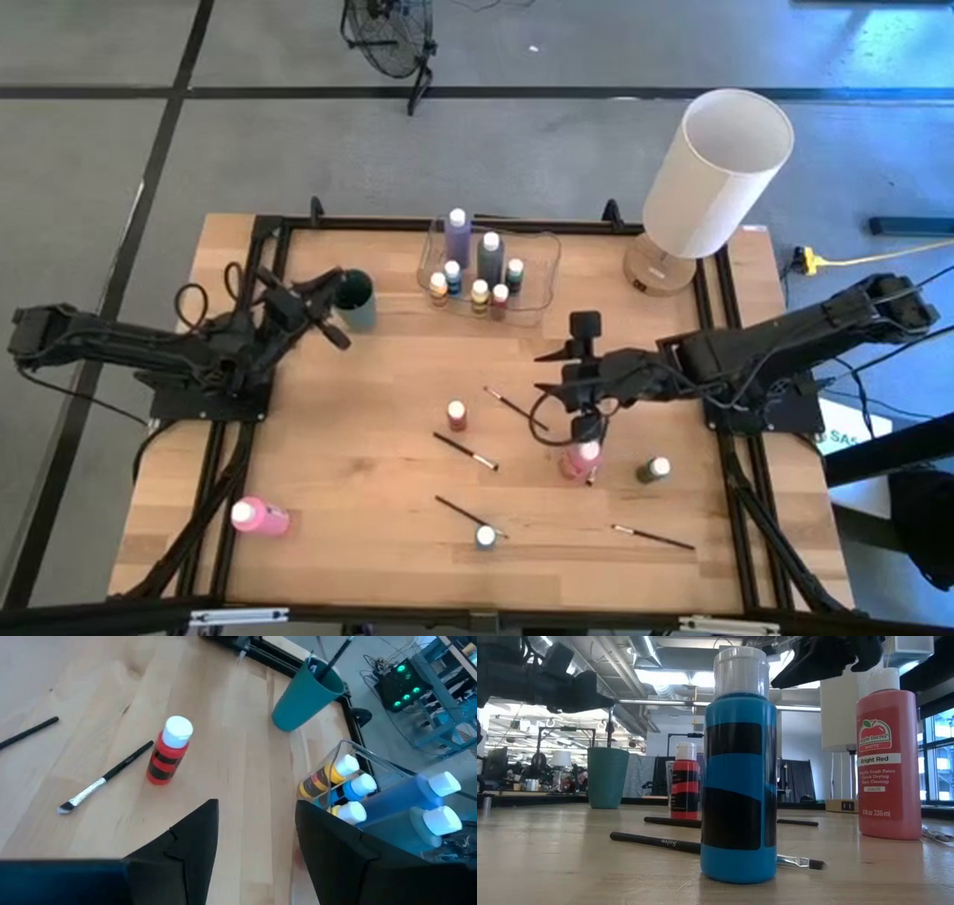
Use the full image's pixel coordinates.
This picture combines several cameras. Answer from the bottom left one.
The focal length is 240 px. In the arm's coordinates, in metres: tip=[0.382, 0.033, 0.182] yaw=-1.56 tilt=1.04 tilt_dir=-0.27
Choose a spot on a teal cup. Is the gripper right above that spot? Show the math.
Teal cup: at (305, 696)
Where the gripper would land: (168, 883)
Error right in the picture ~ 0.162 m
Error up in the picture ~ 0.288 m
Picture right, in the arm's axes = (cos(yaw), sin(yaw)) = (cos(-1.56), sin(-1.56)) = (0.011, -1.000)
Picture up, in the arm's axes = (-sin(yaw), cos(yaw)) = (1.000, 0.011)
Move = error right * picture right + error up * picture up = 0.162 * (0.011, -1.000) + 0.288 * (1.000, 0.011) = (0.290, -0.159) m
New position = tip + move = (0.382, 0.033) + (0.290, -0.159) = (0.672, -0.126) m
Length of the move = sqrt(0.290**2 + (-0.159)**2) = 0.331 m
Lined up (within 0.02 m)? 0.331 >= 0.02, so no
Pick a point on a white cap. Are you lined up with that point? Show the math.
White cap: at (178, 731)
Where the gripper would land: (168, 883)
Error right in the picture ~ -0.032 m, ignoring height (the point only appears right of the landing spot because of the viewpoint)
Error up in the picture ~ 0.119 m
Picture right, in the arm's axes = (cos(yaw), sin(yaw)) = (cos(-1.56), sin(-1.56)) = (0.011, -1.000)
Picture up, in the arm's axes = (-sin(yaw), cos(yaw)) = (1.000, 0.011)
Move = error right * picture right + error up * picture up = -0.032 * (0.011, -1.000) + 0.119 * (1.000, 0.011) = (0.119, 0.033) m
New position = tip + move = (0.382, 0.033) + (0.119, 0.033) = (0.501, 0.066) m
Length of the move = sqrt(0.119**2 + 0.033**2) = 0.123 m
Lined up (within 0.02 m)? 0.123 >= 0.02, so no
